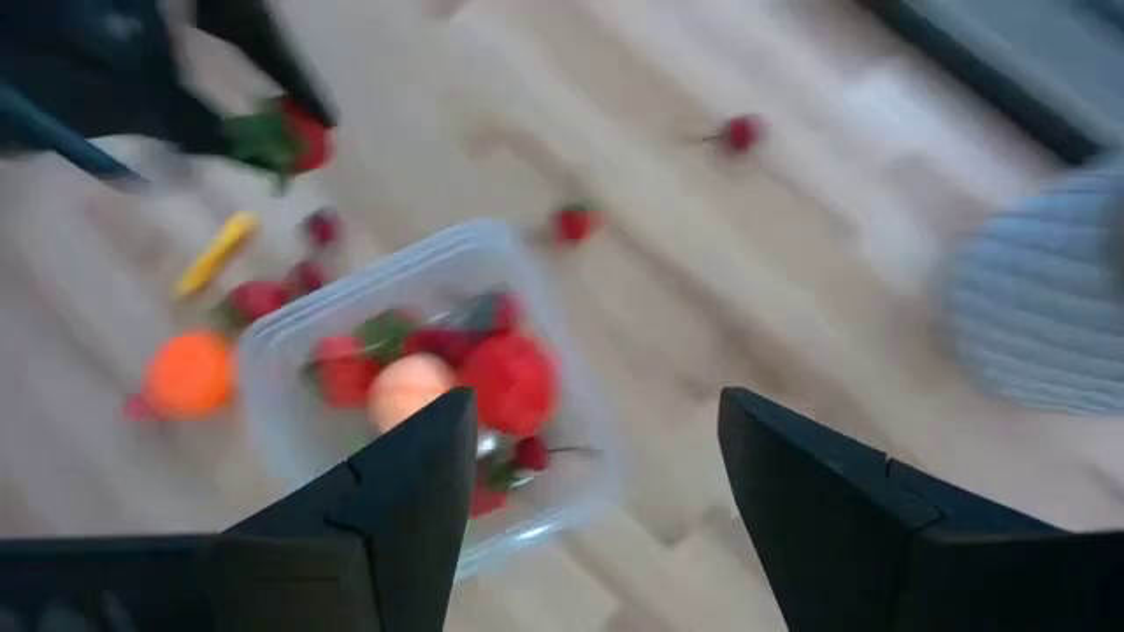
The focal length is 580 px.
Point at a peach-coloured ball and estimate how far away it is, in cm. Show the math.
Location: (415, 378)
Opposite edges: (368, 411), (442, 361)
Size in the image = sqrt((442 - 368)**2 + (411 - 361)**2) = 89 px
Actual size ~ 5.0 cm
Distance from the camera = focal length * actual size / size in the image = 580 * 5.0 / 89 = 32.6 cm
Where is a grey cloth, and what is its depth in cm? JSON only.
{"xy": [1037, 274], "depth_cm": 27.6}
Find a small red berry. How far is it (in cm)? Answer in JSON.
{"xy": [533, 455], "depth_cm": 34.1}
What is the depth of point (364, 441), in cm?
36.7
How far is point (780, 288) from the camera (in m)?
0.37
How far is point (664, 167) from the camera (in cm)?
39.0
